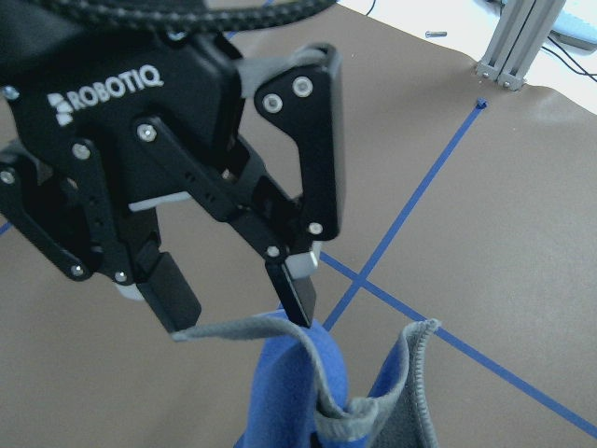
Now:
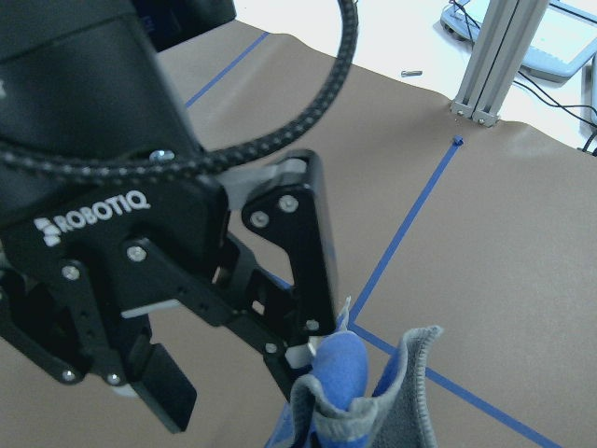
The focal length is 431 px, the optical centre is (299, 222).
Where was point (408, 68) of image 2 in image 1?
[432, 30]
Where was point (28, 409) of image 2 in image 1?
[47, 345]
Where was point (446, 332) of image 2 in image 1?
[456, 294]
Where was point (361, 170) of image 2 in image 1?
[380, 129]
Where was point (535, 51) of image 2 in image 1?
[567, 16]
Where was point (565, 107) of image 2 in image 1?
[593, 76]
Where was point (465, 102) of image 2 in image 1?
[491, 63]
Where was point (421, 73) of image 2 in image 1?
[445, 34]
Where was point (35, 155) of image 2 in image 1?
moved
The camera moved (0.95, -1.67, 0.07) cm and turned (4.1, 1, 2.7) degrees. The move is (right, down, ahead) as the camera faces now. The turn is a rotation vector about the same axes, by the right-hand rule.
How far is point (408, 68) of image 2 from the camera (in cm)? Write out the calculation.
In image 1: (432, 30)
Lens distortion: small
With the camera's turn undone = (432, 30) rotated by (-4.1, -1, -2.7) degrees = (412, 61)
Disparity in y = 61 - 68 = -7 px, too small to triangulate
Depth by eye ≈ 82.7 cm
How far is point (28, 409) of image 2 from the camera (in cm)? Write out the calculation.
In image 1: (47, 345)
Lens distortion: small
With the camera's turn undone = (47, 345) rotated by (-4.1, -1, -2.7) degrees = (37, 393)
Disparity in y = 393 - 409 = -16 px
Pixels from centre = 393 - 222 = 171 px
Depth = (focal length * move down - pixels from centre * move ahead) / disparity = (431 * (-1.67) - 171 * 0.07) / (-16) = (-719.77 - 11.97) / (-16) = -731.74 / (-16) = 45.7 cm
